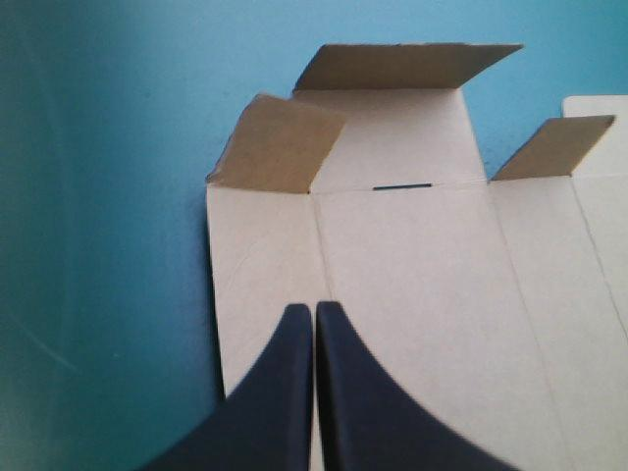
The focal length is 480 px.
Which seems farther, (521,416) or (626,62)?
(626,62)

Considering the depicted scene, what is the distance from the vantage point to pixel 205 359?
0.36m

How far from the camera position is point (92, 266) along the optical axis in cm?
36.2

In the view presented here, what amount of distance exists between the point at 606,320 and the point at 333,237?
275 mm

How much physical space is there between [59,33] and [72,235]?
18.7cm

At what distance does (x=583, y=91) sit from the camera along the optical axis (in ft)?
1.87

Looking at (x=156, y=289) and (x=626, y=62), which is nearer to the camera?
(x=156, y=289)

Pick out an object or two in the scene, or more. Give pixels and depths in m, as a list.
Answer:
- box (422, 255): 0.434 m

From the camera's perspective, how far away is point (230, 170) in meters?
0.39

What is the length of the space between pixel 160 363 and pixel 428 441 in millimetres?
320

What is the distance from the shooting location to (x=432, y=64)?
0.46 m

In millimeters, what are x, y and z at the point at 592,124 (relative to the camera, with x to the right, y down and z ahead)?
(258, -80, 448)

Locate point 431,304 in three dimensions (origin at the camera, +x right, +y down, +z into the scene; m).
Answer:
(0.104, 0.081, 0.419)

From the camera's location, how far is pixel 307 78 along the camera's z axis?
444mm

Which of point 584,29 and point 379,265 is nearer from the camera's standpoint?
point 379,265

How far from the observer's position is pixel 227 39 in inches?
18.44

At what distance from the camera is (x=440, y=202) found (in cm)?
45.9

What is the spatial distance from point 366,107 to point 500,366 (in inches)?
10.43
